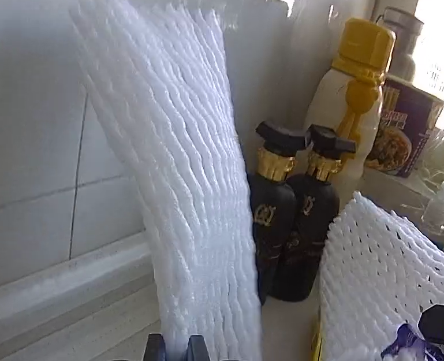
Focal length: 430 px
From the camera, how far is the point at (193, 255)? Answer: 13.3 cm.
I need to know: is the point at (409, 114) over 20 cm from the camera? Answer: Yes.
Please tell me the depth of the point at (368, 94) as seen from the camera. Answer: 32.6 cm.
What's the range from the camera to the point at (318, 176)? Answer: 31.4 cm.
